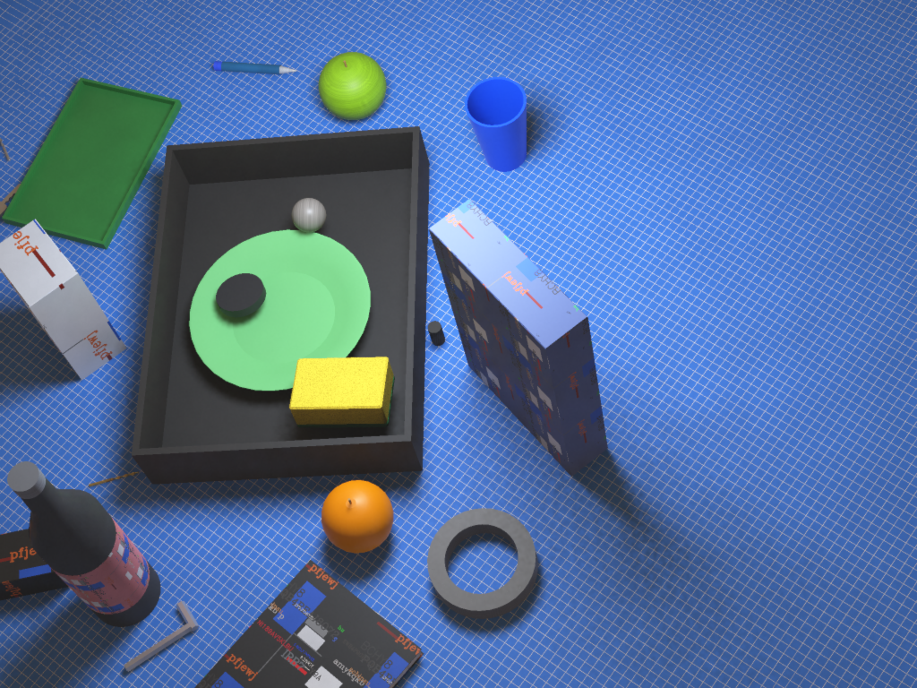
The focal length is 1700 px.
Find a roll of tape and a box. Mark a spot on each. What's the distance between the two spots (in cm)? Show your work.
Roll of tape: at (468, 528), depth ≈ 176.0 cm
Box: at (58, 299), depth ≈ 181.3 cm
Offset in the image plane ≈ 49.9 cm
Depth offset = 181.3 − 176.0 = 5.3 cm
Total distance = √(offset in the image plane² + depth offset²) = √(49.9² + 5.3²) = 50.2 cm
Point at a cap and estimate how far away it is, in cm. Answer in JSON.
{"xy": [436, 333], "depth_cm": 186.8}
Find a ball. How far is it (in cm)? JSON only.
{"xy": [308, 215], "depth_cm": 193.3}
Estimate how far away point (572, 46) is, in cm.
206.8
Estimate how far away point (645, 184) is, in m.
1.96
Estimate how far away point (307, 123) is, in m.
2.07
